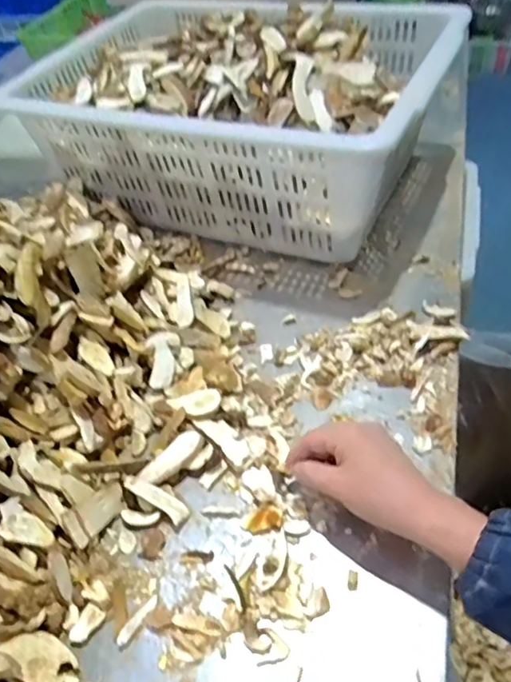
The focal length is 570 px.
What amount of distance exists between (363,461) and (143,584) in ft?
0.672

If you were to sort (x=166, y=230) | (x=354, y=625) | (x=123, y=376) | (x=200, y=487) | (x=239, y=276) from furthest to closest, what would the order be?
1. (x=166, y=230)
2. (x=239, y=276)
3. (x=123, y=376)
4. (x=200, y=487)
5. (x=354, y=625)

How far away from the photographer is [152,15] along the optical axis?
1.005 meters

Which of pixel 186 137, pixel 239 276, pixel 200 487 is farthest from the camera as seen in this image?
pixel 239 276

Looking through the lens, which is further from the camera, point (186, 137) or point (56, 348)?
point (186, 137)

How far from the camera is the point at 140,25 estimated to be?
1009mm

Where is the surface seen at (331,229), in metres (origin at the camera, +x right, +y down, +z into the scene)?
(0.090, -0.133, 0.678)

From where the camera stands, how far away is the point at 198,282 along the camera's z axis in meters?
0.665

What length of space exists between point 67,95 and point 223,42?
0.232 metres

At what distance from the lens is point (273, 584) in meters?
0.440

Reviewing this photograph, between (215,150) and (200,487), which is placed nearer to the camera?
(200,487)

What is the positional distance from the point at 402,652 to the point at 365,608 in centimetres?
3.7

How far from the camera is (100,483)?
1.710 ft

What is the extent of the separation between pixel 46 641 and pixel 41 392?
0.213 metres

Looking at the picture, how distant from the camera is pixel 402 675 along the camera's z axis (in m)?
0.400

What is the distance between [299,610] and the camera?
1.403 ft

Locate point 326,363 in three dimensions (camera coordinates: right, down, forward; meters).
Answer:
(0.074, 0.024, 0.599)

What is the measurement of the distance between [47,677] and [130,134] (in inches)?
22.69

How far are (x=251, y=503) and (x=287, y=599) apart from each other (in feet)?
0.287

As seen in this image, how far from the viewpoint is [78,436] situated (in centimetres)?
52.8

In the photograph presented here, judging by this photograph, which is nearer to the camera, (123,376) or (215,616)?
(215,616)

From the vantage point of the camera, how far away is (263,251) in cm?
76.0

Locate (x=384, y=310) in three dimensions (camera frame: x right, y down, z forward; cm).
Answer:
(14.6, -3.4, 64.4)
